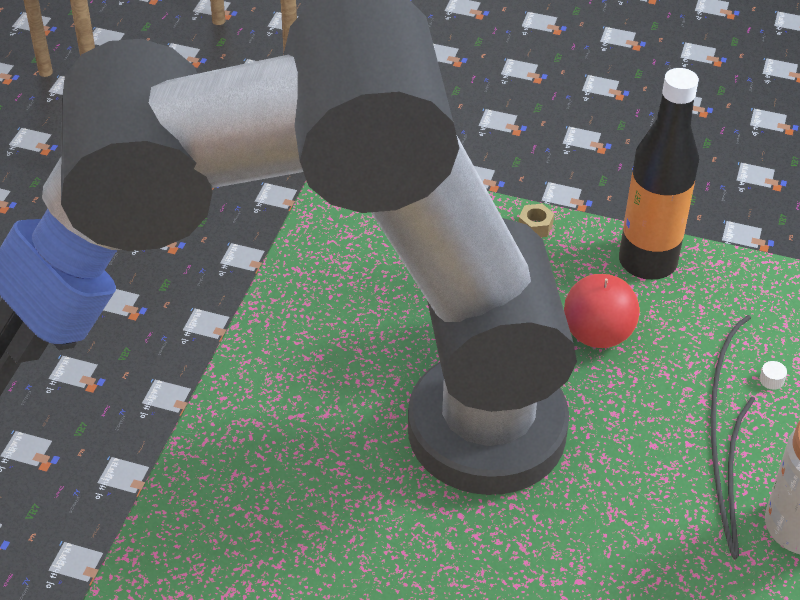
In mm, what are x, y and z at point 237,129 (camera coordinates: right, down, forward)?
(-115, -120, 1069)

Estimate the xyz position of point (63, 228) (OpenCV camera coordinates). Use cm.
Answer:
(-25.6, -5.4, 115.0)

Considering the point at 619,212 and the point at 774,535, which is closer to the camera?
the point at 774,535

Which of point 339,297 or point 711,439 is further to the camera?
point 339,297

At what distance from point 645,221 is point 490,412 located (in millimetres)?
289

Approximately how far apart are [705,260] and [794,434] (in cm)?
33.8

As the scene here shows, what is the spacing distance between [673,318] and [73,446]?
49.31 inches

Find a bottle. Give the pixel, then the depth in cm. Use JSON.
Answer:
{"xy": [662, 184], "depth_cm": 141.9}

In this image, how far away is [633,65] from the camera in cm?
310.5

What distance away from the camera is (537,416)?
1347mm

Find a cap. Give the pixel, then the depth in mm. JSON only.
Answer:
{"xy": [773, 375], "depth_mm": 1409}

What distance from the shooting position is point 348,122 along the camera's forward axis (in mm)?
1009

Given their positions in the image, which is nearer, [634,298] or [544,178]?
[634,298]

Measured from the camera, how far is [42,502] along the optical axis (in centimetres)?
235.0

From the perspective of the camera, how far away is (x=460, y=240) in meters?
1.135

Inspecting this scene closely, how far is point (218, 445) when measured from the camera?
136.5 centimetres

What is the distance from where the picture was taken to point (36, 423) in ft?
8.056

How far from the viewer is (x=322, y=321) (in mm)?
1470

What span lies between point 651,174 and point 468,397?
1.046ft
